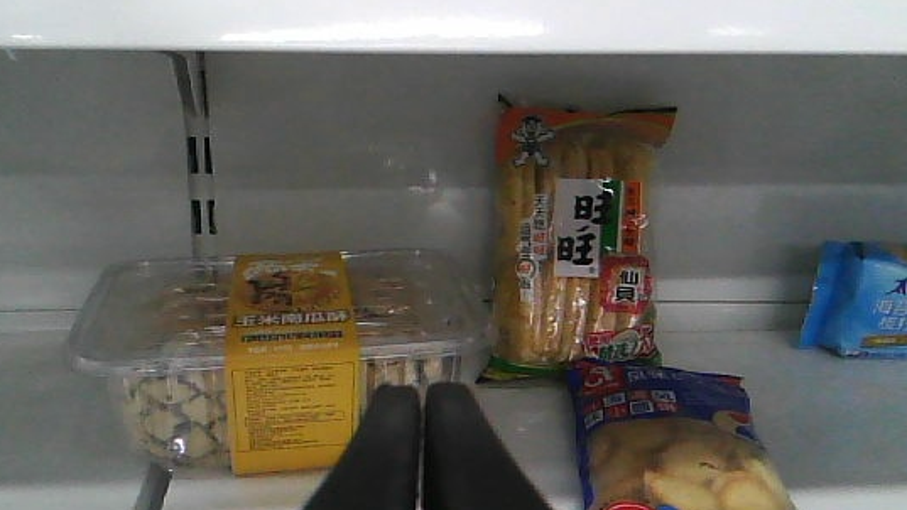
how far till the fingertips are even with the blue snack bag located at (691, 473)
26.9 cm.
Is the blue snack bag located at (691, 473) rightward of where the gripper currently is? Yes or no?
Yes.
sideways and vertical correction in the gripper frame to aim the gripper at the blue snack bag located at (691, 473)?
Right by 14.7 cm, then down by 20.7 cm.
